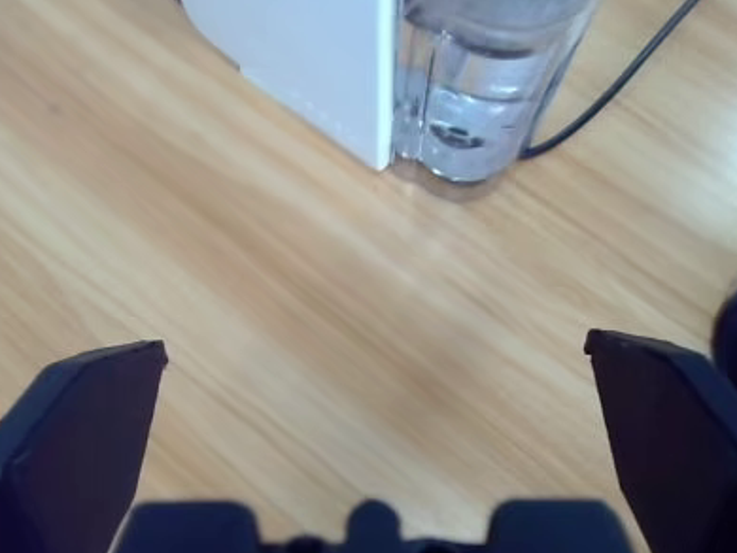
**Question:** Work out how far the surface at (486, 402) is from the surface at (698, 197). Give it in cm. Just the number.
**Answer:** 20.0

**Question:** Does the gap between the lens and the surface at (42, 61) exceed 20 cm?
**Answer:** yes

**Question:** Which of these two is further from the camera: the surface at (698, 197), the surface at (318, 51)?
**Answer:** surface at (698, 197)

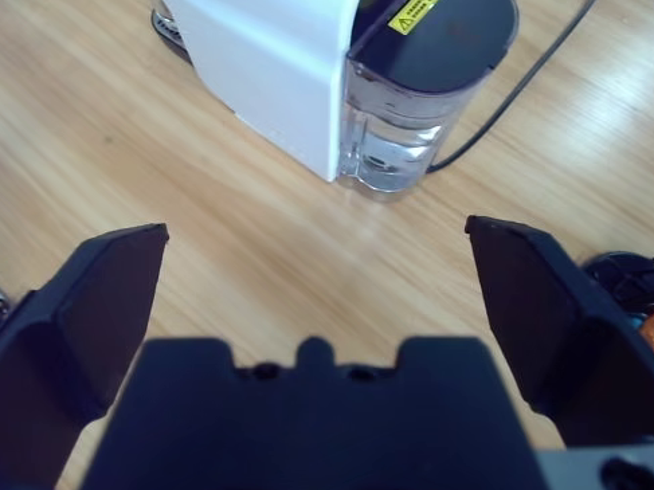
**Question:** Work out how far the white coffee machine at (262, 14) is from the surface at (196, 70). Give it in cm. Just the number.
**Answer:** 16.9

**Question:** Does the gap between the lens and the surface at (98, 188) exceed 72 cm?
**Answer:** no

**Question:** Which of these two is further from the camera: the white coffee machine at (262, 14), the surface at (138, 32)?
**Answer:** surface at (138, 32)

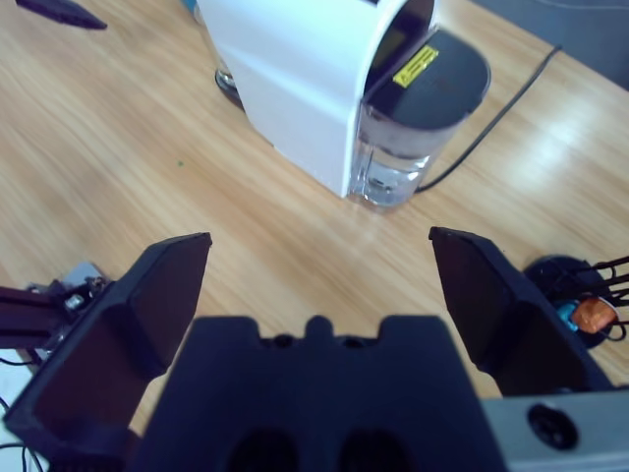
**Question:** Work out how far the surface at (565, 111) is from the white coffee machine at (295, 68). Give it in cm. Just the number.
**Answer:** 41.2

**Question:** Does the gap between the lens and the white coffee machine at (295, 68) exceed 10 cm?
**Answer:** yes

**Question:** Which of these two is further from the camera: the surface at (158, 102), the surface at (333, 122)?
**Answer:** surface at (158, 102)

